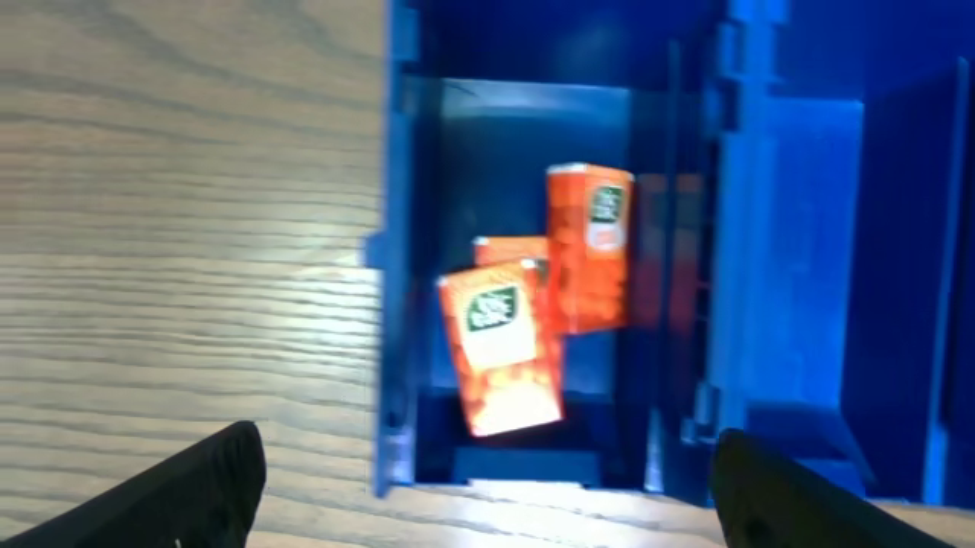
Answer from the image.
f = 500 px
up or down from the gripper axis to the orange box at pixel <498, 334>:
down
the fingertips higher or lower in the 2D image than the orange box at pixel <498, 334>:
lower
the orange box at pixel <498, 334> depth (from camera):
181mm
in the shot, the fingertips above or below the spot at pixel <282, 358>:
below
